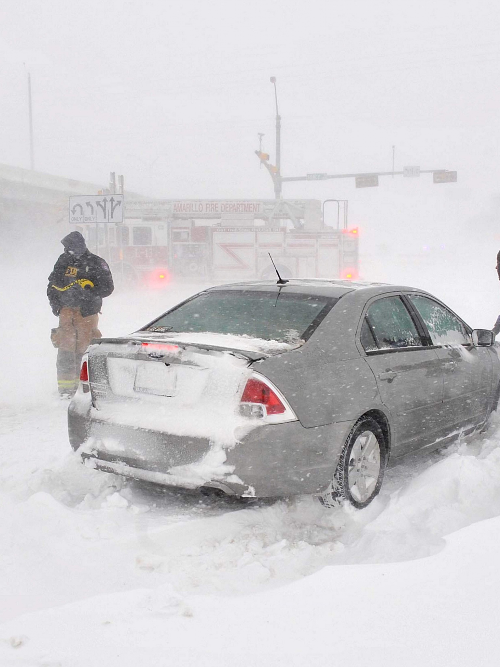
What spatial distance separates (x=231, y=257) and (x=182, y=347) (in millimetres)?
20505

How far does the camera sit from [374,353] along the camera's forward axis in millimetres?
4246

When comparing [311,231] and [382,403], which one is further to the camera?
[311,231]

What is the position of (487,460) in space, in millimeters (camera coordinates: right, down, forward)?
(1573, 837, 4570)

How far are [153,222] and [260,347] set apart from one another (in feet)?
68.9

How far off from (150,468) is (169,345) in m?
0.67

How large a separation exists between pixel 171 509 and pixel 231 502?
366 millimetres

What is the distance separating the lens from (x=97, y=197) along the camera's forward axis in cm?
1484

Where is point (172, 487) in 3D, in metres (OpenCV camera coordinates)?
(-0.46, 0.91, 4.07)

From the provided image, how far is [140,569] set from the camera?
125 inches

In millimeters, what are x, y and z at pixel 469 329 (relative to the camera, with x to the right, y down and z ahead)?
(1778, -33, 5586)

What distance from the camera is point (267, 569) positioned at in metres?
3.18

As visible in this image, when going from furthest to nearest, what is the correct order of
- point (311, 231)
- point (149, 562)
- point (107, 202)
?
point (311, 231)
point (107, 202)
point (149, 562)

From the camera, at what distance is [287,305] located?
4.33m

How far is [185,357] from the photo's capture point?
364 centimetres

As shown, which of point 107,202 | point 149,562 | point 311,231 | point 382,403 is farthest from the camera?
point 311,231

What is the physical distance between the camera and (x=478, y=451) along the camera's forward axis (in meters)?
5.27

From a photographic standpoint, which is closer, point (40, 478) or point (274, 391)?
point (274, 391)

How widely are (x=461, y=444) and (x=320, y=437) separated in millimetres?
2138

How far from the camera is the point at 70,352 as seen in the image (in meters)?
7.63

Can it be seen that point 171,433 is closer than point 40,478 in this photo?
Yes

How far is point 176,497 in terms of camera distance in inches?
163

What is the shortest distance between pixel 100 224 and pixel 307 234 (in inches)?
280
